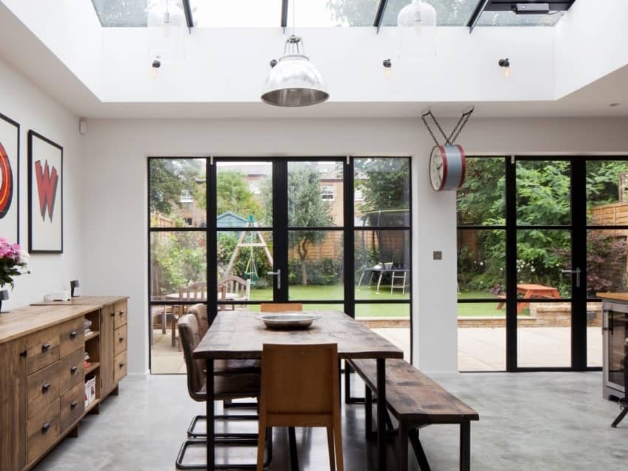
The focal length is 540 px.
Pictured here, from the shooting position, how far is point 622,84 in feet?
15.4

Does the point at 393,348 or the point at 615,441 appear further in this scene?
the point at 615,441

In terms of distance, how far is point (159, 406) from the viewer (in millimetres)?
4721

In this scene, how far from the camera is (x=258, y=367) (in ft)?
12.4

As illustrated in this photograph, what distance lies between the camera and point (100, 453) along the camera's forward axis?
3.63 metres

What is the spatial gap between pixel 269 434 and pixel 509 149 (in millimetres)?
4103

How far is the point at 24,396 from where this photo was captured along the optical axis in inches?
118

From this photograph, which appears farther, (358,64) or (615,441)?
(358,64)

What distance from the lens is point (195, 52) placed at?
5206 millimetres

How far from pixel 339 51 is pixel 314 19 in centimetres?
38

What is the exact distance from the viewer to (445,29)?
17.2ft

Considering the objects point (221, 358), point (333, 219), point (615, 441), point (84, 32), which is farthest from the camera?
point (333, 219)

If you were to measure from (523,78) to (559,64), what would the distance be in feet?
1.13

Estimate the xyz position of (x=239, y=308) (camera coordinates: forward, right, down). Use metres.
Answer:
(5.99, -0.82, 0.81)

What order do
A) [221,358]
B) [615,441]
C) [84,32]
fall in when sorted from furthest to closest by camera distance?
1. [84,32]
2. [615,441]
3. [221,358]

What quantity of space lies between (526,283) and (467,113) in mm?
2004

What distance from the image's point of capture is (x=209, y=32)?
5.21m

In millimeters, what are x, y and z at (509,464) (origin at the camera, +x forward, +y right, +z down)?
(3425, 1233, 1448)

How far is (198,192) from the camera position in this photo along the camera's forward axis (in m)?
6.02

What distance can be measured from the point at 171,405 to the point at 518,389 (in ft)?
10.7

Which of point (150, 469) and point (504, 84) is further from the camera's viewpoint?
point (504, 84)

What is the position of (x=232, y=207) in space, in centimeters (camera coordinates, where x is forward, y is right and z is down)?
(602, -91, -31)

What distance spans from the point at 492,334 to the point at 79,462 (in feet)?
14.4
